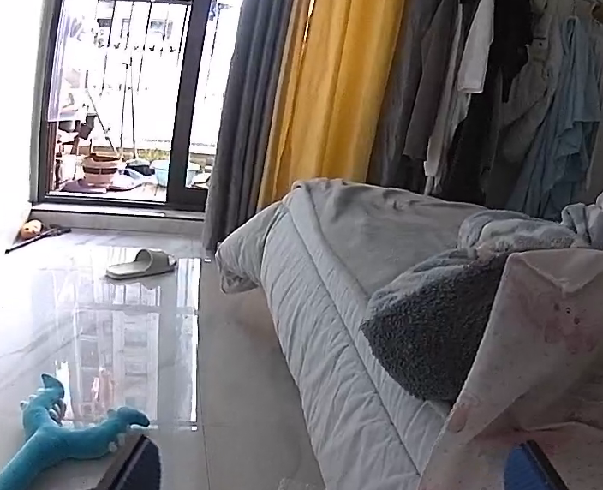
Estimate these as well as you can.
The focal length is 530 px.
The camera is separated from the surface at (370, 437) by 52.8 cm.
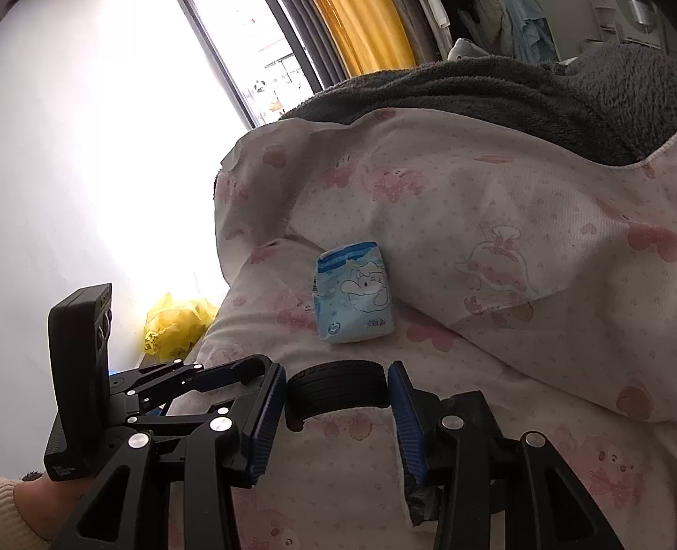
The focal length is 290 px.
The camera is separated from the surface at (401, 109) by 25.7 cm.
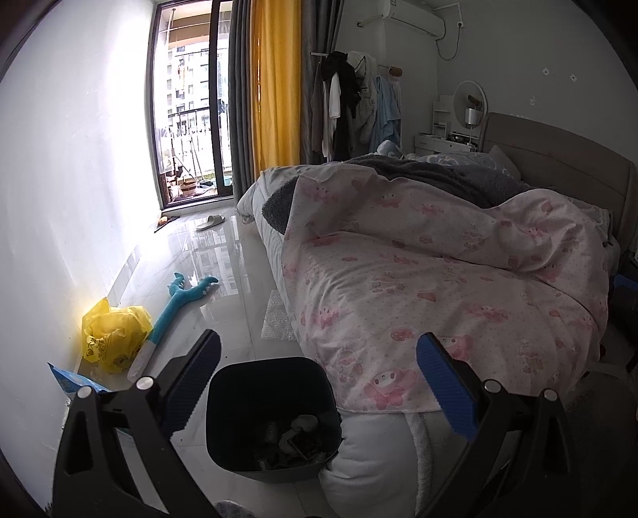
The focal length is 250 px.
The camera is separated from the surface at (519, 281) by 36.5 cm.
